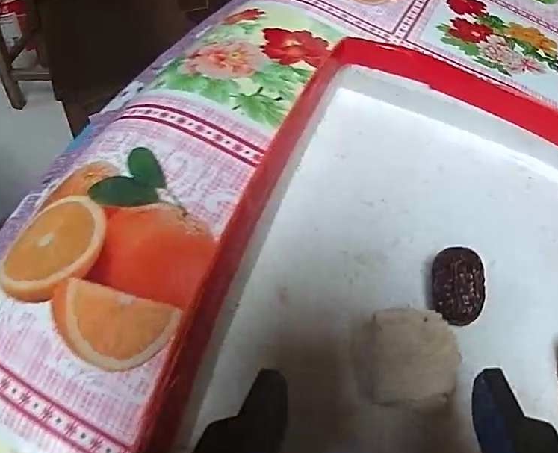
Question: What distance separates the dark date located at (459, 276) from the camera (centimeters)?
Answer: 14.5 centimeters

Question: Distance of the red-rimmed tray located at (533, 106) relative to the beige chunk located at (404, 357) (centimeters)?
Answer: 13.7 centimeters

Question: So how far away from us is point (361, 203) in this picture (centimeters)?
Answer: 17.7 centimeters

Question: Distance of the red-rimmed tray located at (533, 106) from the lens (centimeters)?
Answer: 18.1 centimeters

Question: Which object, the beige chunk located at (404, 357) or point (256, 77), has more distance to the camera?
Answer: point (256, 77)

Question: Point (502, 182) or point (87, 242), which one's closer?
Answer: point (87, 242)

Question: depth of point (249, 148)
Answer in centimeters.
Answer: 18.6 centimeters

